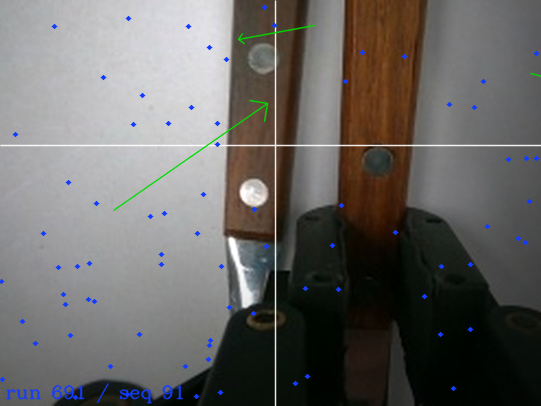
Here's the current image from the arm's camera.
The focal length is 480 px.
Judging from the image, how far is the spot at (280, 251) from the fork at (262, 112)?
2.9 centimetres.
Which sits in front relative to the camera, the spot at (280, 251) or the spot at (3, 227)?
The spot at (280, 251).
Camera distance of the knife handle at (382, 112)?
7.9 centimetres.
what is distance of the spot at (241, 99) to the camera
9.7 centimetres.
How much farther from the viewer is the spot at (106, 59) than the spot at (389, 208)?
2.5 centimetres.
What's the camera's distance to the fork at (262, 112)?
9.7 centimetres.
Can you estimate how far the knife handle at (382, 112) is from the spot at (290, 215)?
3.0 centimetres.
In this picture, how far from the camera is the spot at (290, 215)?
9.8 centimetres.
